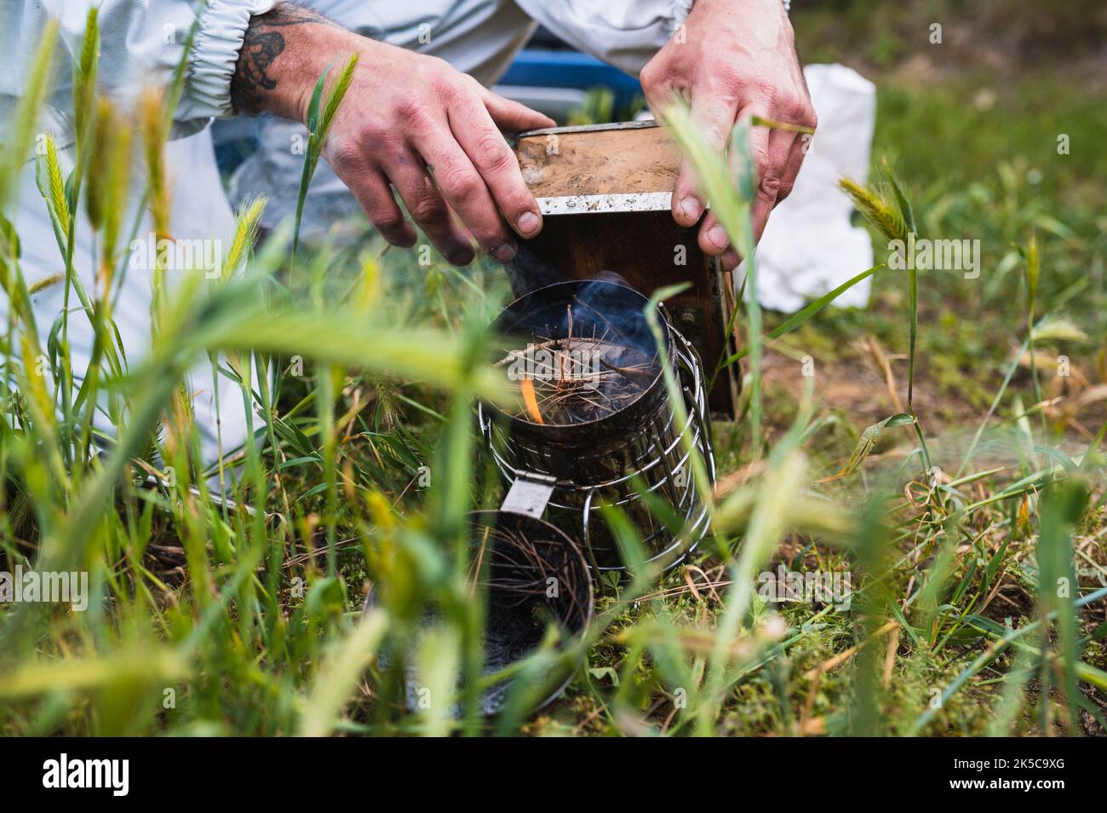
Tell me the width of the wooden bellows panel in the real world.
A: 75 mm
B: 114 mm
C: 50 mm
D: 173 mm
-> B
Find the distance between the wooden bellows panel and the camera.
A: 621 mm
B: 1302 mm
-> A
